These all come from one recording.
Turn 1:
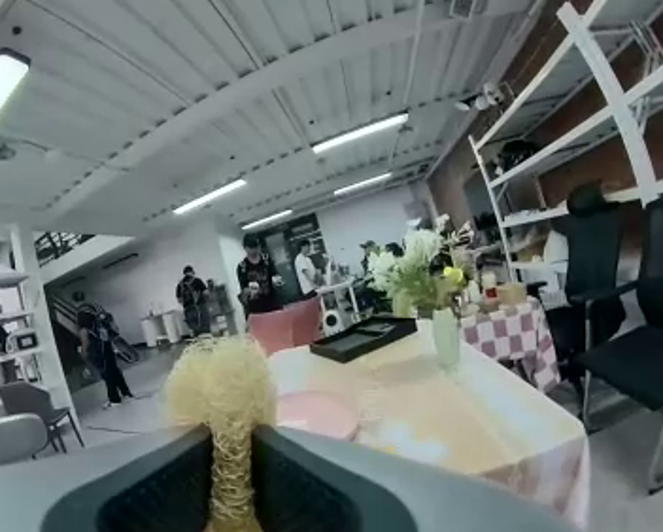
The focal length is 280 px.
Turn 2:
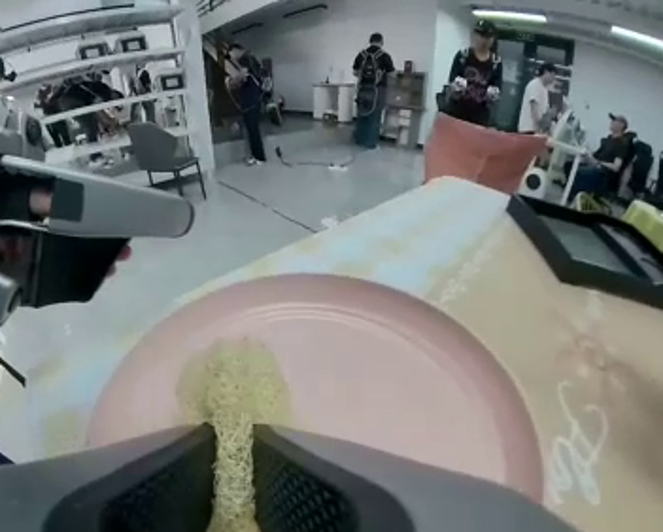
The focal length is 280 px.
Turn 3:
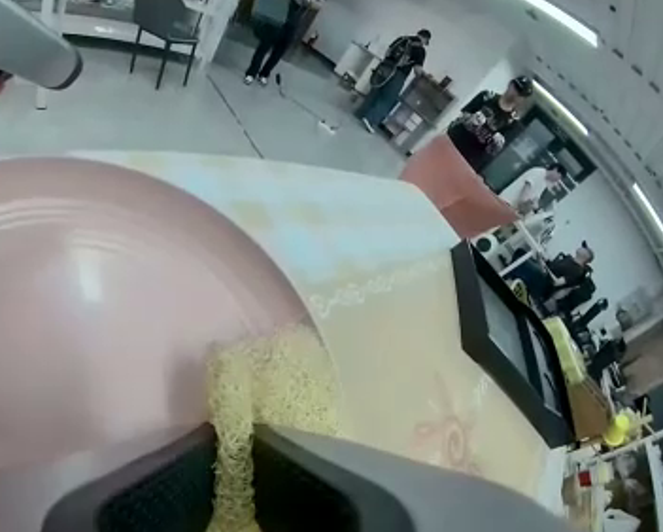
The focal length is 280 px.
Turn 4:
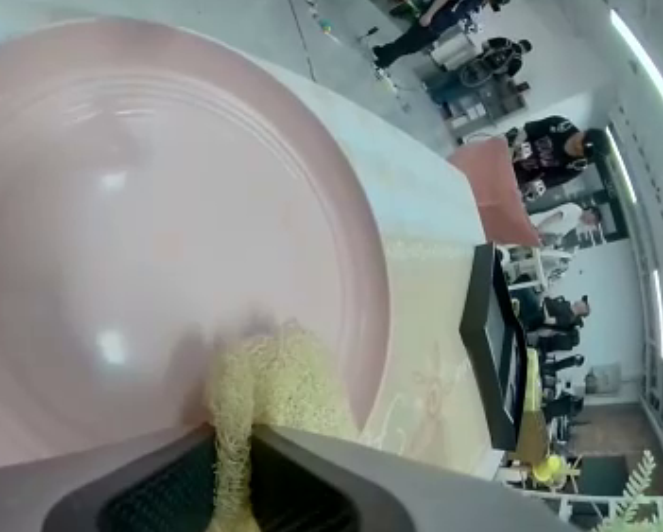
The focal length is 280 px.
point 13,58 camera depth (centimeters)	5
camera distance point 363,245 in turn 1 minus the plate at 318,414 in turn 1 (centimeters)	470
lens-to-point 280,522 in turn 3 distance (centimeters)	8
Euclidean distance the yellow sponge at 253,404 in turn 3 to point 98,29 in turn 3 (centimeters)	319
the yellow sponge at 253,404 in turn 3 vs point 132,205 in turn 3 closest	yellow sponge at 253,404 in turn 3
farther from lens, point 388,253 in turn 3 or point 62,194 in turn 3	point 388,253 in turn 3
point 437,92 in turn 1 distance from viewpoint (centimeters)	361
